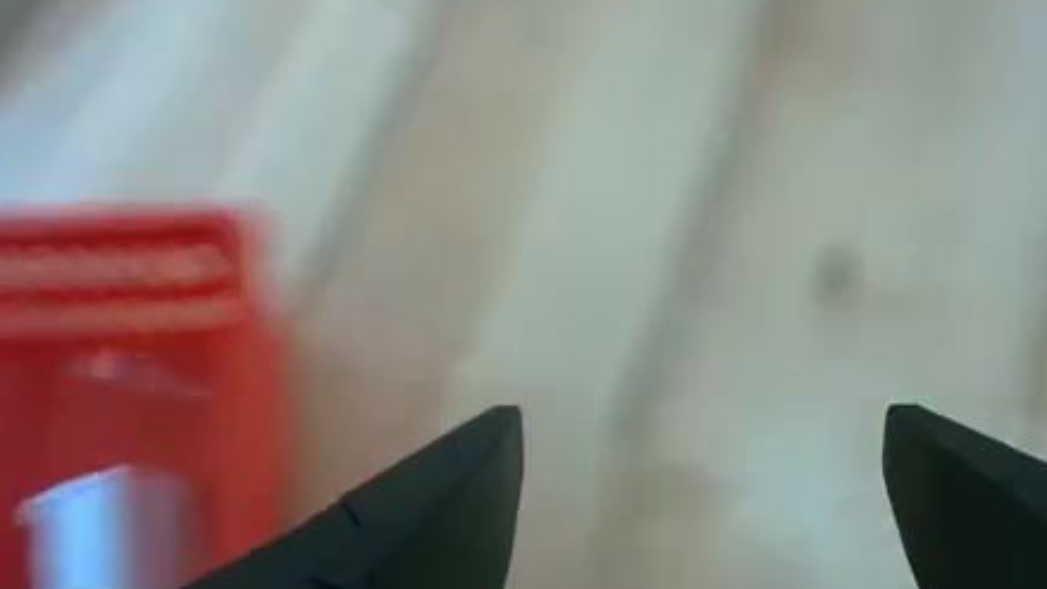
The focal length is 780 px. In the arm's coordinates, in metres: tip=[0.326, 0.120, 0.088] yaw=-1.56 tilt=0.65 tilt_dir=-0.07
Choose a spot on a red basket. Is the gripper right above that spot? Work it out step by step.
Red basket: pixel (72, 342)
Spot straight below the gripper: (653, 482)
Offset right in the image ≈ -0.154 m
Offset up in the image ≈ 0.035 m
Image right, in the arm's axes = (cos(yaw), sin(yaw)) = (cos(-1.56), sin(-1.56)) = (0.011, -1.000)
Image up, in the arm's axes = (-sin(yaw), cos(yaw)) = (1.000, 0.011)
Move = offset right · image right + offset up · image up = -0.154 · (0.011, -1.000) + 0.035 · (1.000, 0.011) = (0.033, 0.154) m
New position = tip + move = (0.326, 0.120) + (0.033, 0.154) = (0.359, 0.274) m
Length of the move = √(0.033² + 0.154²) = 0.157 m
Lined up (within 0.02 m)? 0.157 ≥ 0.02, so no
